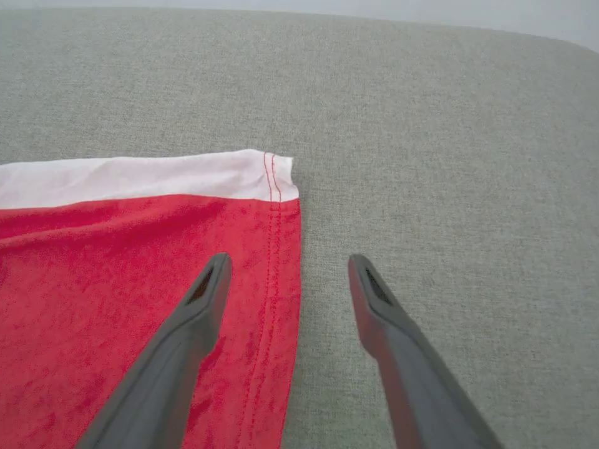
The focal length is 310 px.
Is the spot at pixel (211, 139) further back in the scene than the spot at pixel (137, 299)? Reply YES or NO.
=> YES
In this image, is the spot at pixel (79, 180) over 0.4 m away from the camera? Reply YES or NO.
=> NO
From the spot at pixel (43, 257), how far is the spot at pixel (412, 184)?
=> roughly 0.216 m
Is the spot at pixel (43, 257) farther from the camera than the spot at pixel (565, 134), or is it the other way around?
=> The spot at pixel (565, 134) is the more distant one.
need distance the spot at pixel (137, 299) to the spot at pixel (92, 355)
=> My estimate is 0.031 m.
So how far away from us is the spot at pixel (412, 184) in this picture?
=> 0.198 m.
